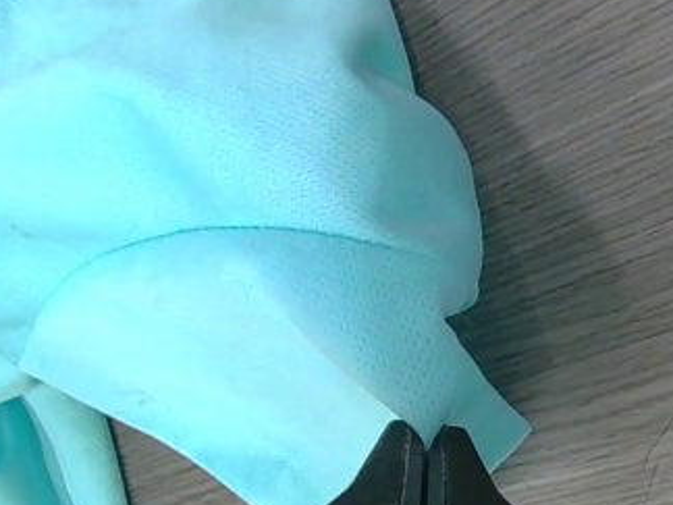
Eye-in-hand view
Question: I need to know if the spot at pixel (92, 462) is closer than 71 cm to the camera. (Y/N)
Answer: Y

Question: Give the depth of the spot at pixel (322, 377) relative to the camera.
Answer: 15.9 cm

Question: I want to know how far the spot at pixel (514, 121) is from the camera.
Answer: 20.9 cm

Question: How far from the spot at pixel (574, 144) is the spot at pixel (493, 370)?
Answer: 6.4 cm

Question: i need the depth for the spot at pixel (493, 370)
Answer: 22.0 cm

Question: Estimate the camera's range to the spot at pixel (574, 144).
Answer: 20.1 cm

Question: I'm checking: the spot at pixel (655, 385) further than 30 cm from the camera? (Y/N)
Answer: N

